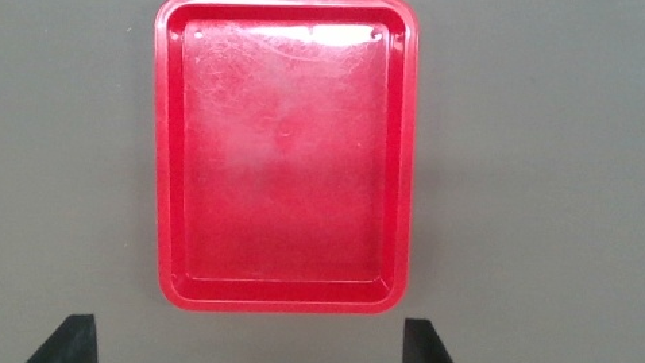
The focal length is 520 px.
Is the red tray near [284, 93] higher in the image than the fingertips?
yes
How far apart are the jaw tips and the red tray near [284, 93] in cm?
around 40.8 centimetres
